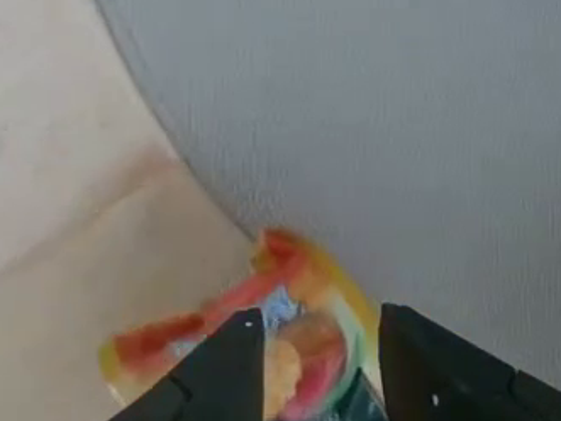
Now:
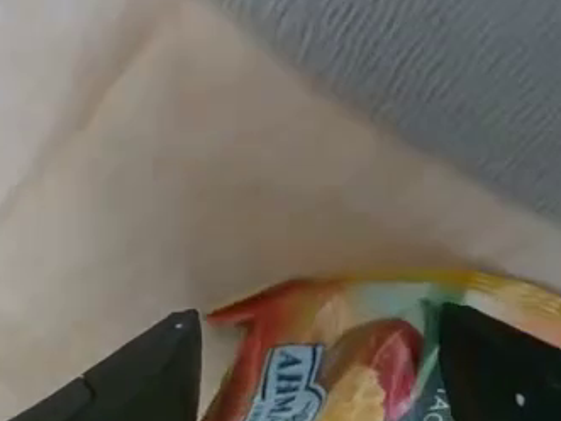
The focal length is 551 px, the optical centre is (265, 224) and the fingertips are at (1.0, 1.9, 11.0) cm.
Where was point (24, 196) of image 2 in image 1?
[1, 282]
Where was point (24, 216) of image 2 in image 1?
out of view
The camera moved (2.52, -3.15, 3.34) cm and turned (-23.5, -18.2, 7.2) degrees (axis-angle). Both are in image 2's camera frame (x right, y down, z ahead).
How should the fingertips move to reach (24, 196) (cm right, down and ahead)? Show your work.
Match in image 1: (1, 282)
Lens distortion: small
Corrected for the turn = (1, 282) rotated by (23.5, 18.2, -7.2) degrees = (185, 75)
Parallax in x = 185 - 24 = 161 px
Pixels from centre = 185 - 265 = -80 px
Depth = (focal length · move right - pixels from centre · move ahead) / parallax = (551 · 2.52 - (-80) · 3.34) / 161 = (1388.52 - (-267.2)) / 161 = 1655.72 / 161 = 10.3 cm
Right of the camera = (x - centre x) · depth / focal length = (24 - 265) · 10.3 / 551 = -4.5 cm
Down from the camera = (y - centre y) · depth / focal length = (196 - 224) · 10.3 / 551 = -0.5 cm
Offset = (right, down, depth) - fingertips = (-4.5, -0.5, 10.3) - (1.0, 1.9, 11.0) = (-5.5, -2.4, -0.7) cm
Between the fingers? no
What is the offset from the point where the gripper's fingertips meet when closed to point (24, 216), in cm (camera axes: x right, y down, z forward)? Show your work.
Match in image 1: out of view, so can't triangulate
Depth by eye ≈ 10.5 cm
Right of the camera = (x - centre x) · depth / focal length = (24 - 265) · 10.5 / 551 = -4.6 cm
Down from the camera = (y - centre y) · depth / focal length = (216 - 224) · 10.5 / 551 = -0.2 cm
Offset = (right, down, depth) - fingertips = (-4.6, -0.2, 10.5) - (1.0, 1.9, 11.0) = (-5.6, -2.1, -0.5) cm
Between the fingers? no
